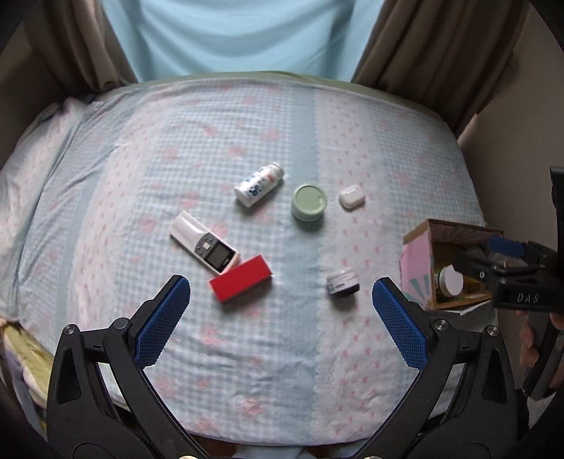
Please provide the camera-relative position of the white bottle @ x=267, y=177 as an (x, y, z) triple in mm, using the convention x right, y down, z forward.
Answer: (-30, -77, 432)
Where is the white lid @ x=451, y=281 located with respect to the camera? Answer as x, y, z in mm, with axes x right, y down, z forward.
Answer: (358, 137, 340)
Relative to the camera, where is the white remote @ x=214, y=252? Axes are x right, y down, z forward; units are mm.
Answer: (-126, 68, 387)
